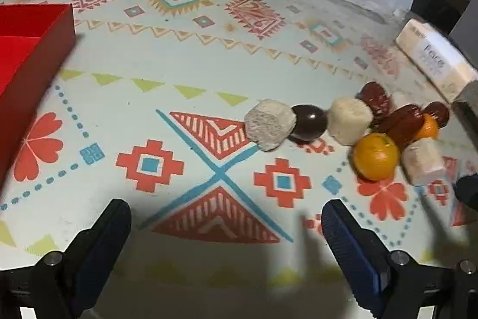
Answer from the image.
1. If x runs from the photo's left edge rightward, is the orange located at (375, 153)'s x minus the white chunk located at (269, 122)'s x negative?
no
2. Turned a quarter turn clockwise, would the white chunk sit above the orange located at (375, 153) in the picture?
yes
